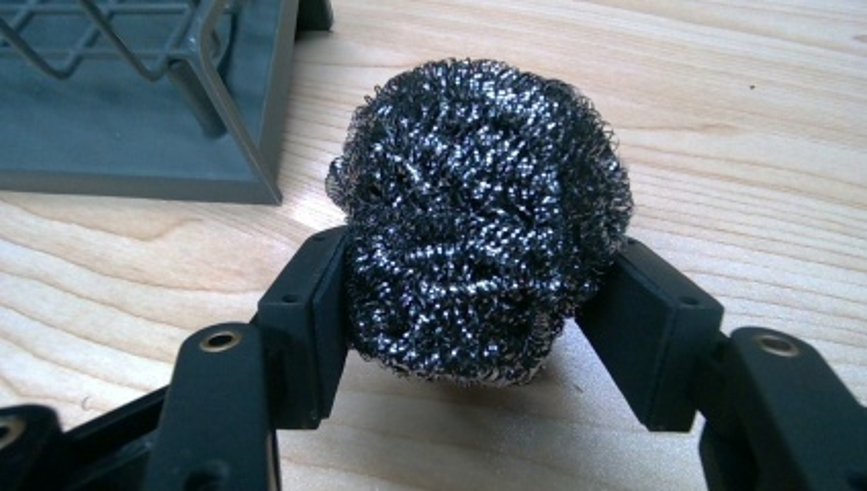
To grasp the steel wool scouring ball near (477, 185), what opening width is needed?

~2.0 inches

